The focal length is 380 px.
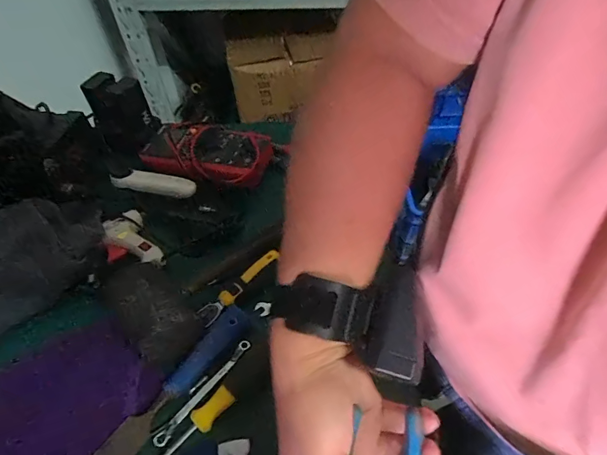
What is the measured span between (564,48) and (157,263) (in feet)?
1.400

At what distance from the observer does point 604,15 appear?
142mm

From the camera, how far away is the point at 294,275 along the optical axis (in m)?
0.244

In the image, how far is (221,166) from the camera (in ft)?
1.756

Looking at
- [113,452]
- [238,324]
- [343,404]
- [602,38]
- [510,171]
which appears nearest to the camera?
[602,38]

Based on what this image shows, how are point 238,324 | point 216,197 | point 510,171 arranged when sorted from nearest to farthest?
point 510,171 < point 238,324 < point 216,197

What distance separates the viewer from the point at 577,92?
0.159 m

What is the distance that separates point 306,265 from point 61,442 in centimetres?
29.4

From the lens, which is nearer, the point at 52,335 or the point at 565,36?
the point at 565,36

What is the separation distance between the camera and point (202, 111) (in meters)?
1.720

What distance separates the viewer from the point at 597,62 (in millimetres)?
150

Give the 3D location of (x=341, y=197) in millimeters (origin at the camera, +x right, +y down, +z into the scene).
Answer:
(25, -19, 251)

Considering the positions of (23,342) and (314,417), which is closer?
(314,417)

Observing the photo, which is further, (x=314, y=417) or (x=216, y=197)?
(x=216, y=197)

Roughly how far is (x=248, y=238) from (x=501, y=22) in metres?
0.357

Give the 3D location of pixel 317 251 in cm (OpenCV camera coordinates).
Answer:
(0.9, 1.6, 24.8)

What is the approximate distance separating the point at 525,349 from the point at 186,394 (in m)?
0.301

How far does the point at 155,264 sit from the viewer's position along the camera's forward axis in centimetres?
45.6

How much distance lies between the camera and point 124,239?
0.480 meters

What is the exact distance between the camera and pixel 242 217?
51.9cm

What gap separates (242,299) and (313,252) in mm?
210

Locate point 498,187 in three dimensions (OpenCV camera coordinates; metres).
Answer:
(0.105, -0.021, 0.206)

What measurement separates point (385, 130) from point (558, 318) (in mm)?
147
